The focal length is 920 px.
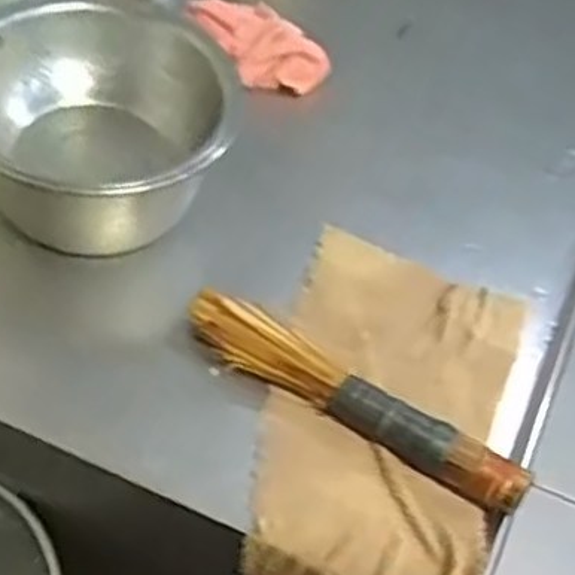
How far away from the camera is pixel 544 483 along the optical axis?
174.1 centimetres

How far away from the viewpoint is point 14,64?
81.9cm

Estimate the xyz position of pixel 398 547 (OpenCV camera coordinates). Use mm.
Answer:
(78, 182, 629)

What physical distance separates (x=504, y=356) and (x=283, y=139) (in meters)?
0.36

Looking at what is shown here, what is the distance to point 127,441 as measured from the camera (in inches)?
26.29

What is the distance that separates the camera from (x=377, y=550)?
62.8 cm

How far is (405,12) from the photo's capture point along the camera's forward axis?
1196mm

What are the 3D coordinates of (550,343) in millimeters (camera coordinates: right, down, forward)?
(220, 50, 790)

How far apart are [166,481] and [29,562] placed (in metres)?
0.18

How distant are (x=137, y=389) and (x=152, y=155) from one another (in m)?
0.23

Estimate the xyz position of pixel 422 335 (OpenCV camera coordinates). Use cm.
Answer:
(11.1, 4.2, 77.1)

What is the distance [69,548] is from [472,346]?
37.5 centimetres

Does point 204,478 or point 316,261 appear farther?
point 316,261

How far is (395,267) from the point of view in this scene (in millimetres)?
816

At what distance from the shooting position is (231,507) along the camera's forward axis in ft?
2.08

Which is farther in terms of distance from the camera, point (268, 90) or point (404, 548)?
point (268, 90)

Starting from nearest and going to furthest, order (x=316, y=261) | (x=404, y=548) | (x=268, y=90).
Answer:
(x=404, y=548) → (x=316, y=261) → (x=268, y=90)

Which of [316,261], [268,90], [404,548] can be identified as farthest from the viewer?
[268,90]

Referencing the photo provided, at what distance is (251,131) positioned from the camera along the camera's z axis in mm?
1002

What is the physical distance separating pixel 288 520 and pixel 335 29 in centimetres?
73.3

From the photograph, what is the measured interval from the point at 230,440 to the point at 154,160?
27.8 cm

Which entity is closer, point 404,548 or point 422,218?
point 404,548

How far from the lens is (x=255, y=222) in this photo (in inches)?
42.09
